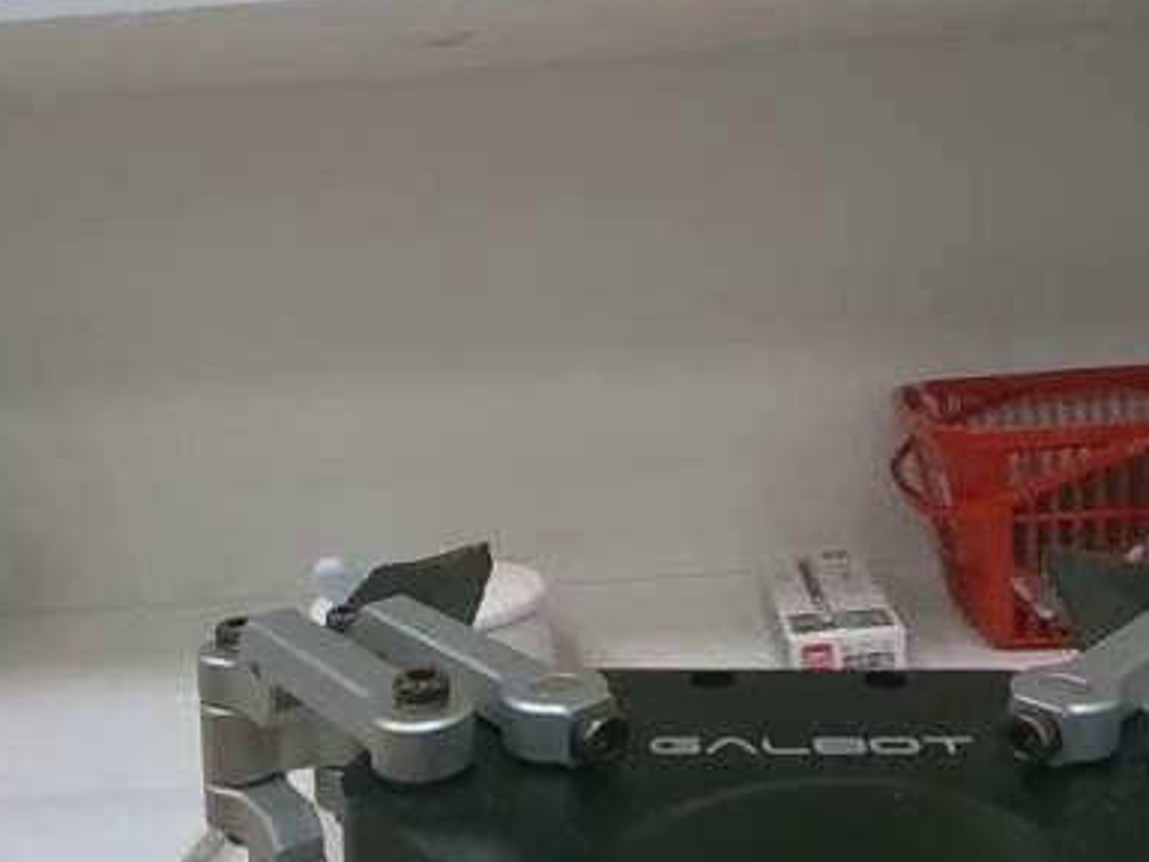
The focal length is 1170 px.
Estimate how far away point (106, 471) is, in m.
0.750
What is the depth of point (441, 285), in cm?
73.7
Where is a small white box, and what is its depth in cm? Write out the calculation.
Position in the image: (836, 621)
Endpoints: (773, 610), (893, 610)
Size in pixels = 893 - 773 = 120 px
Physical size ≈ 6.1 cm
Depth = focal length · physical size / size in pixels = 1170 · 6.1 / 120 = 59.5 cm
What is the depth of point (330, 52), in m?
0.626
